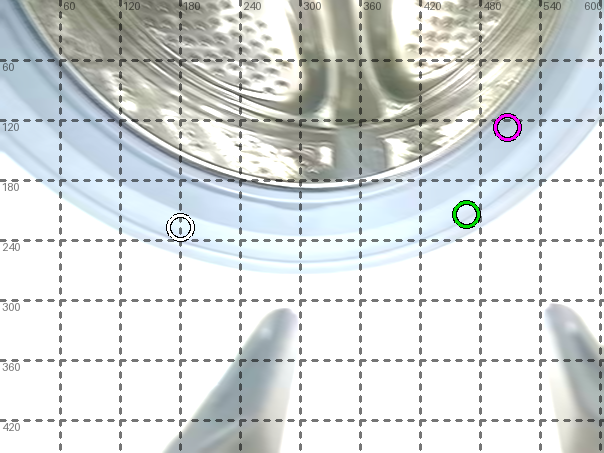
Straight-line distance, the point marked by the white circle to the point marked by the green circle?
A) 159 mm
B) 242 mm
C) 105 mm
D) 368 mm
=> A
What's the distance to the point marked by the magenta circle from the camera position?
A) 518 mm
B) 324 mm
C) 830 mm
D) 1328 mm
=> B
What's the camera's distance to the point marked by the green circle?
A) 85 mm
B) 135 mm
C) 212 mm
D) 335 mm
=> D
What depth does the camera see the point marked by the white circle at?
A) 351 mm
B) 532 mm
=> A
